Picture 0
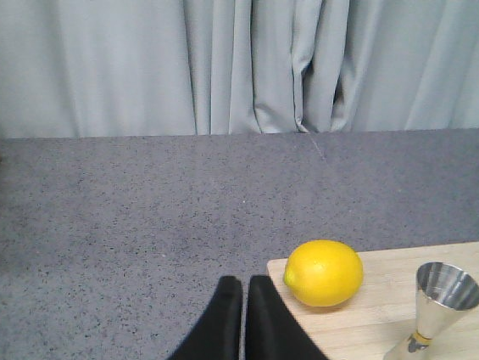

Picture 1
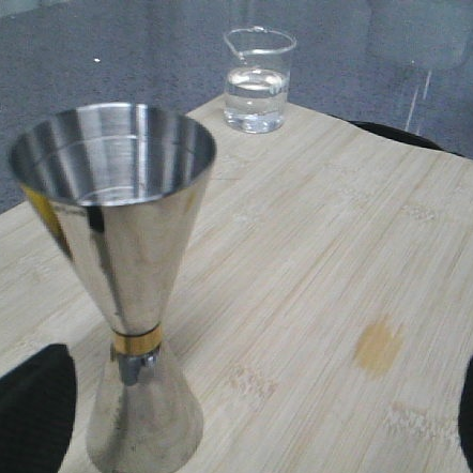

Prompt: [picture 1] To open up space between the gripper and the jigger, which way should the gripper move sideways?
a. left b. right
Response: b.

